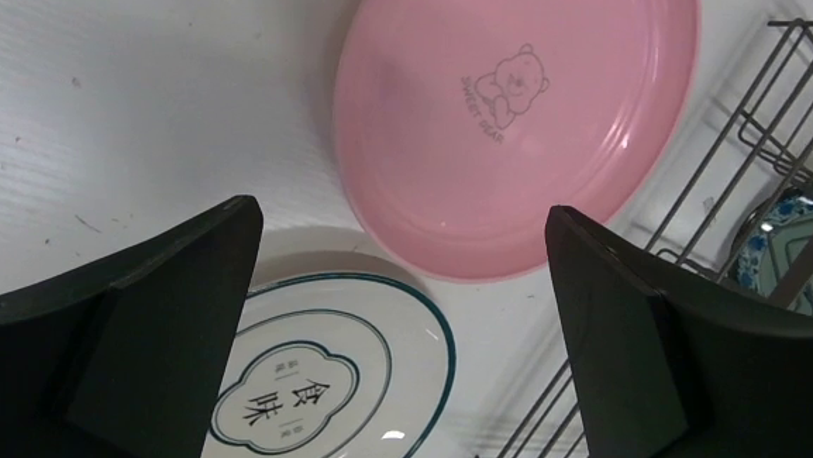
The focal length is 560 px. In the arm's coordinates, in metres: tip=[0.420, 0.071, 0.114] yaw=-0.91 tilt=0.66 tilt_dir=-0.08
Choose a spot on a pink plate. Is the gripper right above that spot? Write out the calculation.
Pink plate: at (514, 71)
Spot straight below the gripper: (300, 105)
Error right in the picture ≈ 0.103 m
Error up in the picture ≈ 0.004 m
Picture right, in the arm's axes = (cos(yaw), sin(yaw)) = (cos(-0.91), sin(-0.91)) = (0.614, -0.790)
Picture up, in the arm's axes = (-sin(yaw), cos(yaw)) = (0.790, 0.614)
Move = error right × picture right + error up × picture up = 0.103 × (0.614, -0.790) + 0.004 × (0.790, 0.614) = (0.066, -0.079) m
Target = tip + move = (0.420, 0.071) + (0.066, -0.079) = (0.486, -0.008) m
Length of the move = √(0.066² + (-0.079)²) = 0.103 m
Lined up (within 0.02 m)? 0.103 ≥ 0.02, so no
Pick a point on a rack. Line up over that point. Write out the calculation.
Rack: at (786, 68)
Spot straight below the gripper: (300, 105)
Error right in the picture ≈ 0.336 m
Error up in the picture ≈ -0.023 m (as if seen from straight overhead; perspective puts the point's pixel above the landing spot)
Picture right, in the arm's axes = (cos(yaw), sin(yaw)) = (cos(-0.91), sin(-0.91)) = (0.614, -0.790)
Picture up, in the arm's axes = (-sin(yaw), cos(yaw)) = (0.790, 0.614)
Move = error right × picture right + error up × picture up = 0.336 × (0.614, -0.790) + (-0.023) × (0.790, 0.614) = (0.188, -0.280) m
Target = tip + move = (0.420, 0.071) + (0.188, -0.280) = (0.608, -0.209) m
Length of the move = √(0.188² + (-0.280)²) = 0.337 m
Lined up to begin with (within 0.02 m)? 0.337 ≥ 0.02, so no
